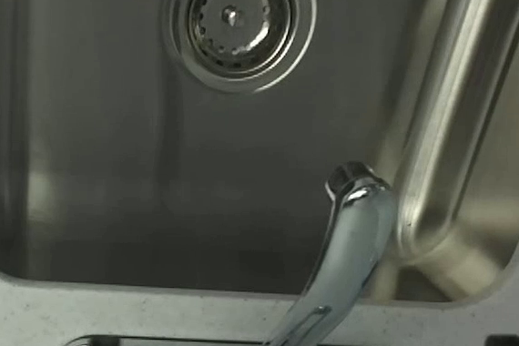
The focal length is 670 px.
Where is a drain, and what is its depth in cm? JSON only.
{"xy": [241, 5], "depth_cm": 52.8}
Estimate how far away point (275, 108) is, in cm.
56.0
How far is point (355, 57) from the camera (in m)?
0.546
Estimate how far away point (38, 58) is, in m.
0.518
